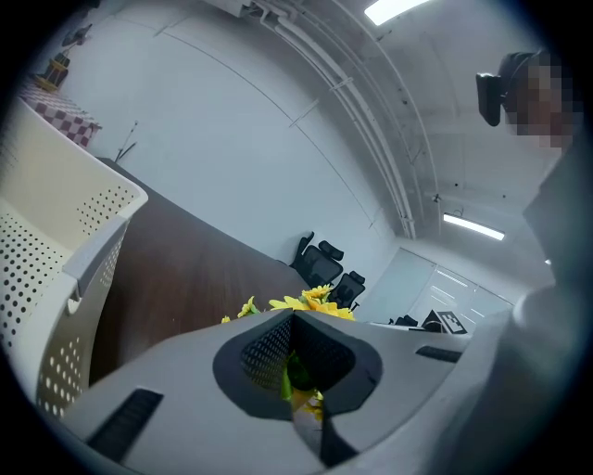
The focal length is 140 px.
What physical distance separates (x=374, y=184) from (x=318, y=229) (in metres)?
1.569

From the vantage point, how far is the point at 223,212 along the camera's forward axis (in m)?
1.546

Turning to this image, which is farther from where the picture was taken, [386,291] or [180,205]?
[386,291]

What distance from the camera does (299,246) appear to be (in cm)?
200.2

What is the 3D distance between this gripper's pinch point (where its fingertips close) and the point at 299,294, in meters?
0.514

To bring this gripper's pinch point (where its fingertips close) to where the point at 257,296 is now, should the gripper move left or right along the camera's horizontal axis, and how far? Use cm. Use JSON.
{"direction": "left", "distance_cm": 12.0}

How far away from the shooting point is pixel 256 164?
60.25 inches

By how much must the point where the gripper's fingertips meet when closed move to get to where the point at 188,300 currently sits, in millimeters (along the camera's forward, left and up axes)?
(92, 204, -62)

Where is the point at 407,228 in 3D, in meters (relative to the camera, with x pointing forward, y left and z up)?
(2.875, -2.693, 0.189)

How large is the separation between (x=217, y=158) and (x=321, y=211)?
1.598 metres

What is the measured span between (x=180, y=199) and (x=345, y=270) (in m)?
3.054

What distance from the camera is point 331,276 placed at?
1545 millimetres

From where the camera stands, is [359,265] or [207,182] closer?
[207,182]

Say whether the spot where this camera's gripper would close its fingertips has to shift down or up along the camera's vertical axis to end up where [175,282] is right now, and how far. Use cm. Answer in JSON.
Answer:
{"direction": "down", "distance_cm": 3.5}

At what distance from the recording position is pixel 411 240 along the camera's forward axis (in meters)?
3.089

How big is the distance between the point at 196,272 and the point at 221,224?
1.476 meters

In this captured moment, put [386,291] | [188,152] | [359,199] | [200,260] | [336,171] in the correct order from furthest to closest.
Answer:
[386,291] → [359,199] → [336,171] → [188,152] → [200,260]

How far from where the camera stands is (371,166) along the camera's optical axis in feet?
7.615

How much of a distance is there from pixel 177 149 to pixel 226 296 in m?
1.768

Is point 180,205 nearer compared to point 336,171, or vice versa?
point 180,205

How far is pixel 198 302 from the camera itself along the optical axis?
0.215m

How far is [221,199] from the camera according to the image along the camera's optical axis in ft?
4.894

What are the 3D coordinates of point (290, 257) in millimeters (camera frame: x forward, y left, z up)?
(2148, 96, -328)

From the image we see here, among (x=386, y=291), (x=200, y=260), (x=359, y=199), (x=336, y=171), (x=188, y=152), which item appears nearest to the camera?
(x=200, y=260)

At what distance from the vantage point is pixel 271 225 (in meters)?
1.857

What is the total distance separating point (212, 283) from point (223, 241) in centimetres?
29.4

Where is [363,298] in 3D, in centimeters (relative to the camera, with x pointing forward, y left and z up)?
(328.9, -176.5, -163.0)
